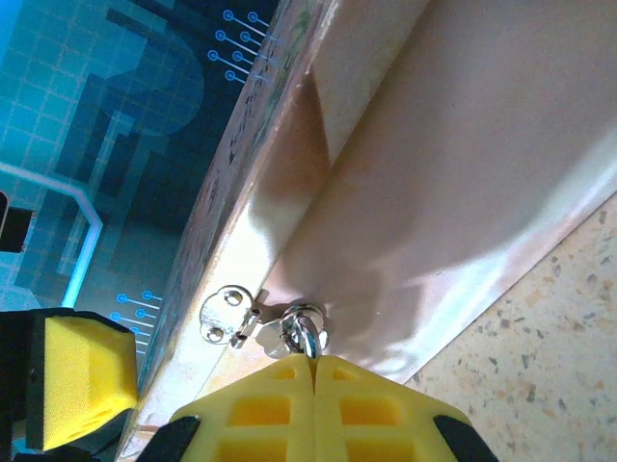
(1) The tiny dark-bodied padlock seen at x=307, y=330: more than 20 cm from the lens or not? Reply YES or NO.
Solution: NO.
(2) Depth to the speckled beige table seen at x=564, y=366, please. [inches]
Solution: 3.7 in.
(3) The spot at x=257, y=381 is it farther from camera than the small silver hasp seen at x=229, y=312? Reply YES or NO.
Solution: NO.
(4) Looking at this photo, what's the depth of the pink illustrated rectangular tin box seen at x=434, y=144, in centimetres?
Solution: 8.6 cm.
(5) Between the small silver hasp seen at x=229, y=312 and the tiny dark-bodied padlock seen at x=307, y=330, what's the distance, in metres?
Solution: 0.022 m.
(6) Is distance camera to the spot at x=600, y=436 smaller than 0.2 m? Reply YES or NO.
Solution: YES.
